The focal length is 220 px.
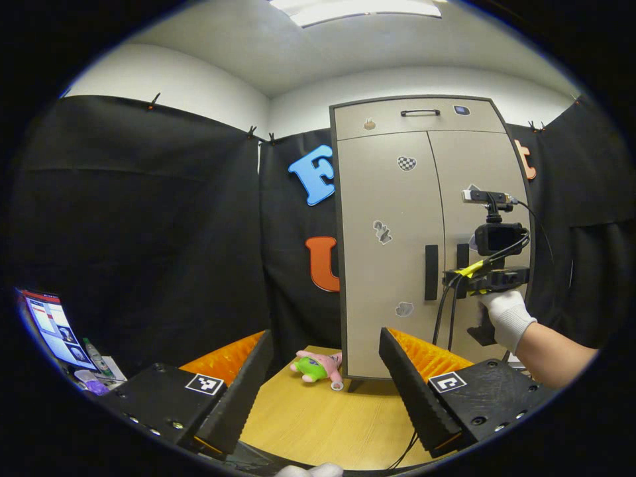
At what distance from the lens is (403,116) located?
45.8 centimetres

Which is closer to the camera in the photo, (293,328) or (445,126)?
(445,126)

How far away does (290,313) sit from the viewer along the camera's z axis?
104.8cm

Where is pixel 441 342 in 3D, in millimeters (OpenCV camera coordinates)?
(321, 312, 424)

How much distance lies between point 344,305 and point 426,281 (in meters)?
0.224

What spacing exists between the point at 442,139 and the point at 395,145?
0.431 ft

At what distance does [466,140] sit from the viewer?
393 millimetres

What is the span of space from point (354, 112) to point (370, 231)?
400 millimetres

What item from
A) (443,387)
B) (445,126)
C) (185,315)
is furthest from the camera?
(185,315)

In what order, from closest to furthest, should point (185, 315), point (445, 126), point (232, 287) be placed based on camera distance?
point (445, 126)
point (185, 315)
point (232, 287)

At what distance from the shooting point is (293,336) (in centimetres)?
104.6

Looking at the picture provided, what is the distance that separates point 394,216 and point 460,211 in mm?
165

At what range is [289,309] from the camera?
1.050 metres

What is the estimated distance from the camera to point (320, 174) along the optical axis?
0.977 metres

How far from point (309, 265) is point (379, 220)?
0.585m

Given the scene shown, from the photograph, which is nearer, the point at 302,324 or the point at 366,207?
the point at 366,207

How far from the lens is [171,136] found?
0.657m

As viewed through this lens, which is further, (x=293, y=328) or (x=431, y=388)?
(x=293, y=328)

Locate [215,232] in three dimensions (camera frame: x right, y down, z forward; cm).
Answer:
(-45.7, -3.0, 86.9)

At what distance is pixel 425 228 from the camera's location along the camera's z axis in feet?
1.473

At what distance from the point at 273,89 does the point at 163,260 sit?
5.959ft

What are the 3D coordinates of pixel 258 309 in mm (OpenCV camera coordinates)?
(-308, 409, 1005)

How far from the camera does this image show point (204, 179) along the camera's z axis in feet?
2.706
